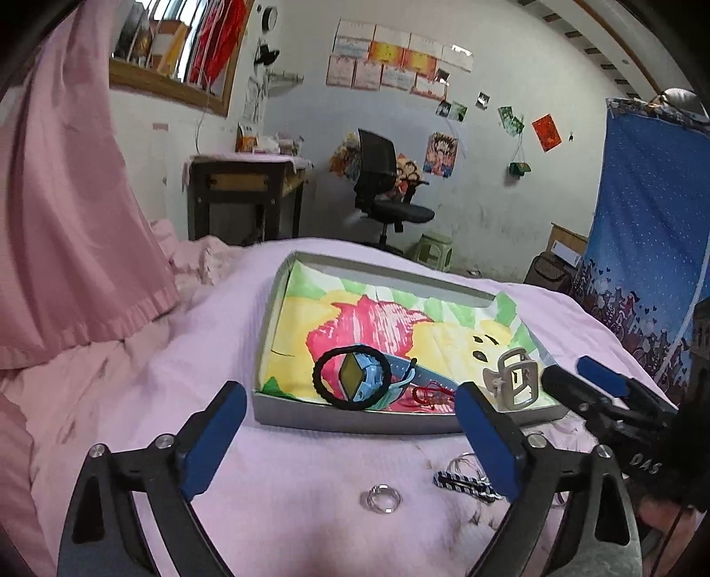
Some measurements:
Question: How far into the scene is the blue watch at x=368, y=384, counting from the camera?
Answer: That's 7.2 in.

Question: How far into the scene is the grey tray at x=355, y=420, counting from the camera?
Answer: That's 6.9 in.

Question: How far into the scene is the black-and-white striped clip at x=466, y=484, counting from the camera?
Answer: That's 6.0 in.

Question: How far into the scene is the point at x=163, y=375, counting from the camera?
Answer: That's 7.4 in.

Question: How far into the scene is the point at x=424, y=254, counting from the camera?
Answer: That's 81.4 in.

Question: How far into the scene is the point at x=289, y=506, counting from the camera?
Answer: That's 4.8 in.

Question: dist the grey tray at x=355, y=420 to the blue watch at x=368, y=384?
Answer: Close to 1.0 in.

